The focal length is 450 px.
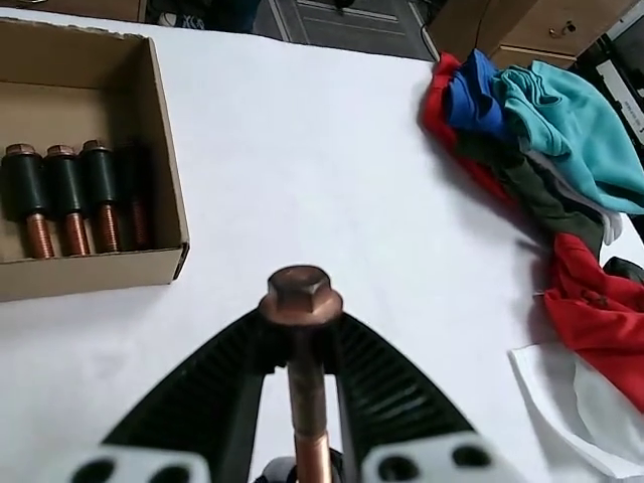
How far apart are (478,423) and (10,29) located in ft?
1.304

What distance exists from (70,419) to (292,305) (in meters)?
0.182

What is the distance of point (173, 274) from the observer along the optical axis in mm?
274

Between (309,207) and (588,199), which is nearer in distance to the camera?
(309,207)

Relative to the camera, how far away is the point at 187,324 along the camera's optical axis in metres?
0.277

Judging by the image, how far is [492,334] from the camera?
1.215 ft

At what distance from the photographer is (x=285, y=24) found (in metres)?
1.472

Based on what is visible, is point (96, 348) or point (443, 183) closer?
point (96, 348)

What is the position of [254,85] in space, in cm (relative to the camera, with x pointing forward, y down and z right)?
(39.1, -13.4, -6.0)

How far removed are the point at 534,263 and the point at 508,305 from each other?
0.066m

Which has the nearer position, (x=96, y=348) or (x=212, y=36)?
(x=96, y=348)

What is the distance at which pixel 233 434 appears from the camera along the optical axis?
0.085 m

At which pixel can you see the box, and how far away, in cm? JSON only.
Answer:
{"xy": [91, 273], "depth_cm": 24.3}

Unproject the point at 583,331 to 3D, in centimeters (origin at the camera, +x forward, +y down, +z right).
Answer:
(36.7, 7.2, 20.9)

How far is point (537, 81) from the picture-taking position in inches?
16.71

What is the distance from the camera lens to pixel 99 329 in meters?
0.257

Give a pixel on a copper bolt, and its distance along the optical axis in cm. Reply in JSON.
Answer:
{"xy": [302, 294], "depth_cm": 11.7}

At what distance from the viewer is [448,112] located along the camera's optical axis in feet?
1.421
